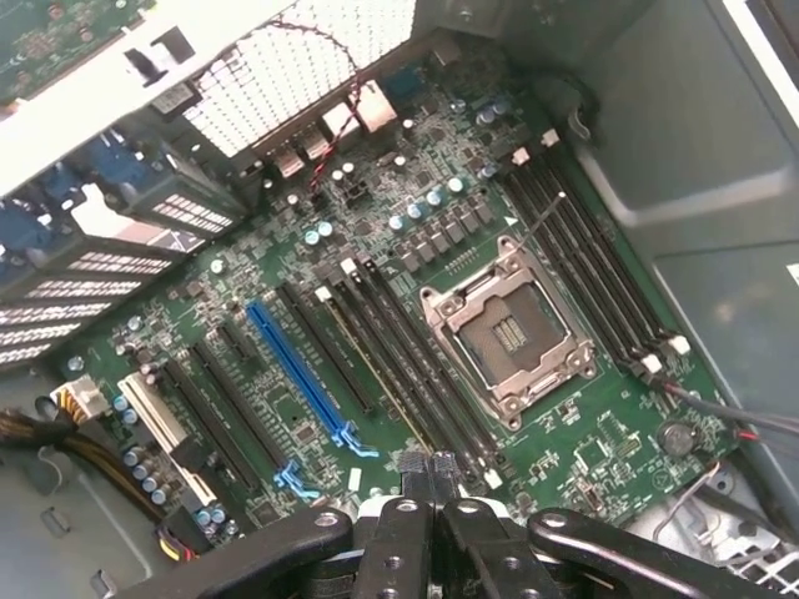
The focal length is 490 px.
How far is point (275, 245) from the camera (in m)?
0.292
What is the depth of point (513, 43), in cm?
28.2
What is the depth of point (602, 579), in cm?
9.1
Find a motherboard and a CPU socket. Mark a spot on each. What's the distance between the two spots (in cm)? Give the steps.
Motherboard: at (451, 298), depth ~ 29.3 cm
CPU socket: at (506, 325), depth ~ 29.8 cm
Difference in the image plane ~ 3.7 cm
Depth difference = 29.8 - 29.3 = 0.5 cm
Straight-line distance = sqrt(difference in the image plane**2 + depth difference**2) = sqrt(3.7**2 + 0.5**2) = 3.7 cm
